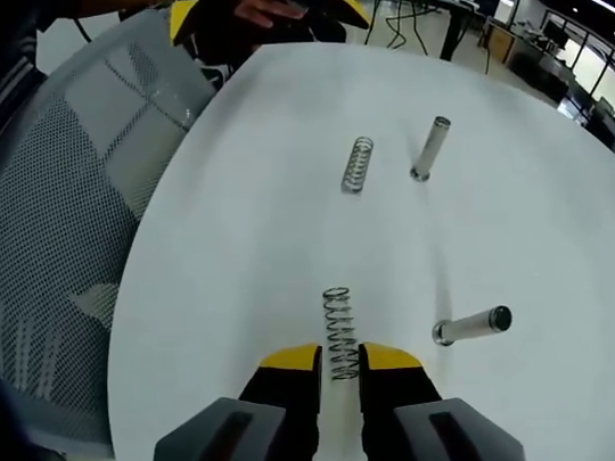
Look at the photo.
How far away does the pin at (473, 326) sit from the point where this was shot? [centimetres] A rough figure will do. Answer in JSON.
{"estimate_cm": 8}
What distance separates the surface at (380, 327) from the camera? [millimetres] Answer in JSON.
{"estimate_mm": 124}
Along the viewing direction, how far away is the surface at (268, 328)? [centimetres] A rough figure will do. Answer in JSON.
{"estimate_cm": 13}
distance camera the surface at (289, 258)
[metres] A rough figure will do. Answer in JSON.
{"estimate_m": 0.15}
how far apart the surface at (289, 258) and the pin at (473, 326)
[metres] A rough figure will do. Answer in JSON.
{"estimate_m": 0.11}
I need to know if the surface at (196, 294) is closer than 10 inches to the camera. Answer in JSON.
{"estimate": true}
